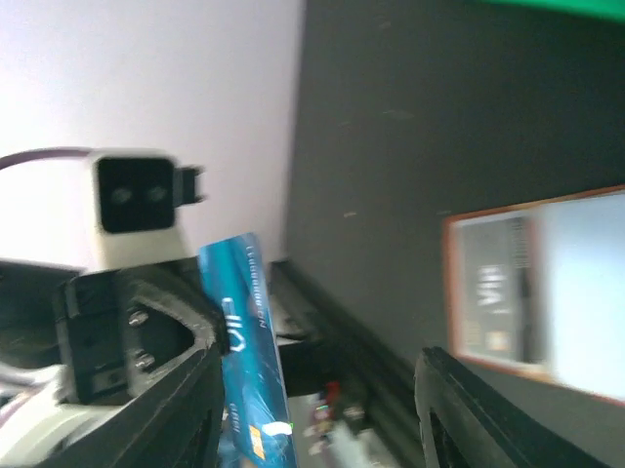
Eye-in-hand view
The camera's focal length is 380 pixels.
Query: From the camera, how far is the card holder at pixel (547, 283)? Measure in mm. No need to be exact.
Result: 211
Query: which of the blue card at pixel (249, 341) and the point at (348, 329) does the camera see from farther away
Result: point at (348, 329)
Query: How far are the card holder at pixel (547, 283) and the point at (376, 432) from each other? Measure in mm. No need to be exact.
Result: 239
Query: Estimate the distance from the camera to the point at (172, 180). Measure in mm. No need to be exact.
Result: 214
